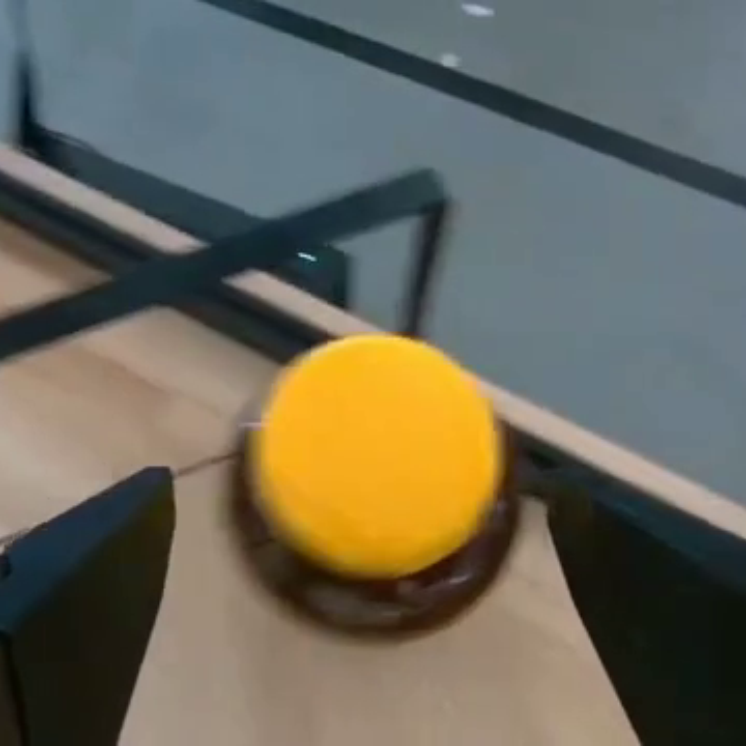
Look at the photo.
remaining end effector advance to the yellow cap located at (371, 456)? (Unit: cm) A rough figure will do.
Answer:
3 centimetres
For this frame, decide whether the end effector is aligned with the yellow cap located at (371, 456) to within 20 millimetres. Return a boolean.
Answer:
true
